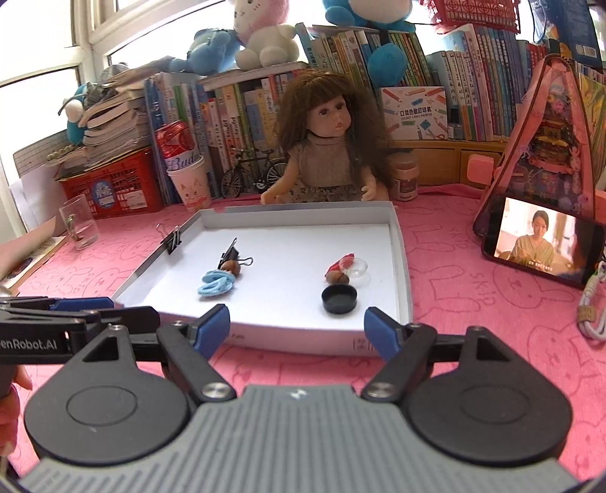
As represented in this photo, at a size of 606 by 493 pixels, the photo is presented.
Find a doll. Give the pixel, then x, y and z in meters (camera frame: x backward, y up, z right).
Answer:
[326,133], at (-0.393, 0.159, 0.039)

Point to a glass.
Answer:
[78,222]

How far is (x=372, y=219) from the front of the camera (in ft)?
1.27

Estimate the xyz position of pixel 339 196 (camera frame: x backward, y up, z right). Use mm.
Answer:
(-439, 72, 62)

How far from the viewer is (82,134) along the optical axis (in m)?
0.55

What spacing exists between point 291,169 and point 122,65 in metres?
0.63

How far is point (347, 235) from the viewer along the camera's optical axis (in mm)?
373

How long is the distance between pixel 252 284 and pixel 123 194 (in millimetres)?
500

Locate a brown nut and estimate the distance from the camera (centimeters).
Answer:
(338, 278), 28.4 centimeters

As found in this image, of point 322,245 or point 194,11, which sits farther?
point 194,11

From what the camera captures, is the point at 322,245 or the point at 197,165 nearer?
the point at 322,245

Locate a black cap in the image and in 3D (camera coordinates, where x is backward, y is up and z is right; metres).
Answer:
(339, 299), at (-0.263, -0.054, 0.038)

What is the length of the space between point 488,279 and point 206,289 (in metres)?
0.31

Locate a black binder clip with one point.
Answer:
(231, 255)

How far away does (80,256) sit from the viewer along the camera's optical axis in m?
0.45

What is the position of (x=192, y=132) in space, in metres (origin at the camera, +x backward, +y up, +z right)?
(-0.537, 0.231, -0.228)

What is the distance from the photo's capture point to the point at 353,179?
0.42m

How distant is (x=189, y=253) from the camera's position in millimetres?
387

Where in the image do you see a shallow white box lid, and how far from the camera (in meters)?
(398, 244), 0.297 meters

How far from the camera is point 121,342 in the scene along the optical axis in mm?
69

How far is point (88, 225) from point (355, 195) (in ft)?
1.81

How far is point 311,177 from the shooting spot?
0.45m

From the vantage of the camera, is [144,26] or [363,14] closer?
[363,14]
